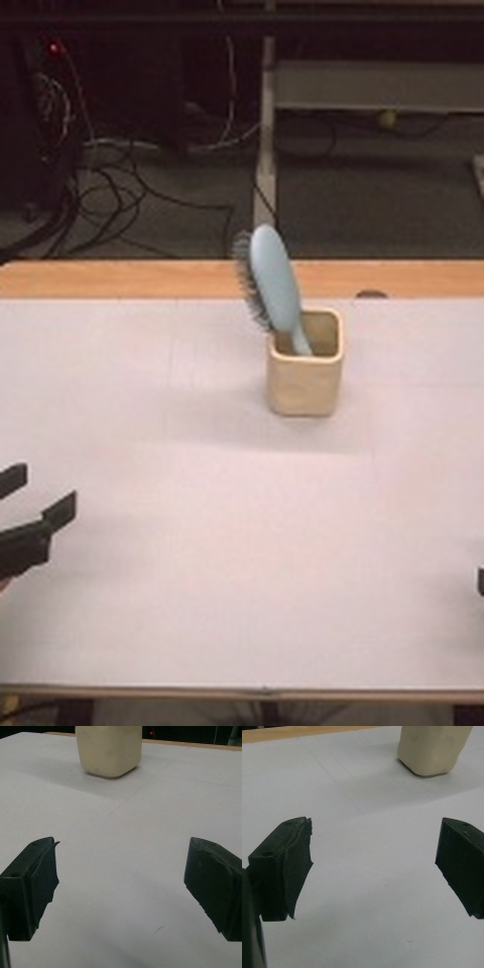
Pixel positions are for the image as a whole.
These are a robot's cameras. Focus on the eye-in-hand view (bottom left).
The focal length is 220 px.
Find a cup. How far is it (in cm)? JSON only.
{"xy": [108, 749], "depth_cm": 29.9}
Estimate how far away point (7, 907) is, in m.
0.069
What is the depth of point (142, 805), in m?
0.266
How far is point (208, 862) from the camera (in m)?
0.085
